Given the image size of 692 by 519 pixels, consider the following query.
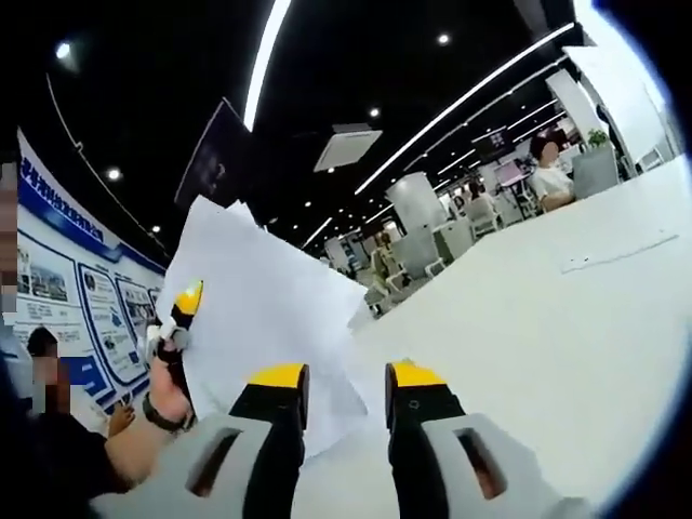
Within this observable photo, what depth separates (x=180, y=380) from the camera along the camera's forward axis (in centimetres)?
22.0

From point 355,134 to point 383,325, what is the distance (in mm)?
3036

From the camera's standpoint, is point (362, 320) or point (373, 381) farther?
point (362, 320)

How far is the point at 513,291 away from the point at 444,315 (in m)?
0.147

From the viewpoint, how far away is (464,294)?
460 mm

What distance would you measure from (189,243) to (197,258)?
0.099ft

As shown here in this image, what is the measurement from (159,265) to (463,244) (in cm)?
561.6

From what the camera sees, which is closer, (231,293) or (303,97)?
(231,293)

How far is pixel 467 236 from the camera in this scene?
126.32 inches

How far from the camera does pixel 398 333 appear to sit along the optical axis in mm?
454

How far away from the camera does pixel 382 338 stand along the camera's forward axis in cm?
46.7

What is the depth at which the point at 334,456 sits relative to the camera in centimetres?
17.8

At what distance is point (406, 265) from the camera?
2.616 m

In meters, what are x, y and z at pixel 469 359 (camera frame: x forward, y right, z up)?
(0.241, 0.157, -0.123)

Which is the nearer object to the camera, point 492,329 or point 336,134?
point 492,329

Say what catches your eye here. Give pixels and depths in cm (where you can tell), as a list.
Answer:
- white table (519, 336): 21.6 cm
- person (43, 368)

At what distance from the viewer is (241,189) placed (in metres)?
0.680

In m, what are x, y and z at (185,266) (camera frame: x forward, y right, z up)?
(0.267, -0.230, -0.005)
